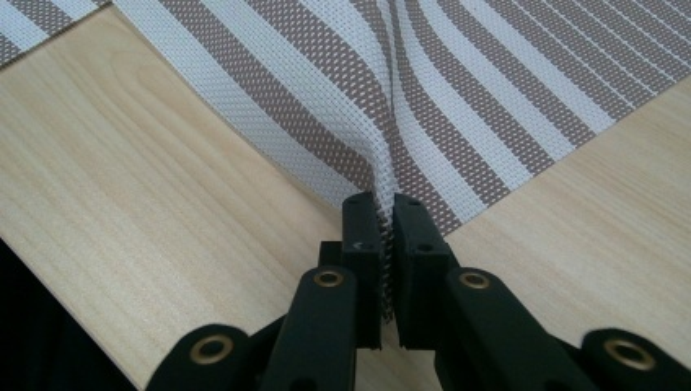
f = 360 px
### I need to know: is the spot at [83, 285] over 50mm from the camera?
Yes

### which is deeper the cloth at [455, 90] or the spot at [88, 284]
cloth at [455, 90]

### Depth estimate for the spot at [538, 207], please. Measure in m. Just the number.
0.124

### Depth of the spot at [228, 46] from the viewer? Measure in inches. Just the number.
4.8

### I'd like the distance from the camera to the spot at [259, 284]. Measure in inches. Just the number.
4.3

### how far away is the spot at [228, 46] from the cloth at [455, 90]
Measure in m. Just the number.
0.087

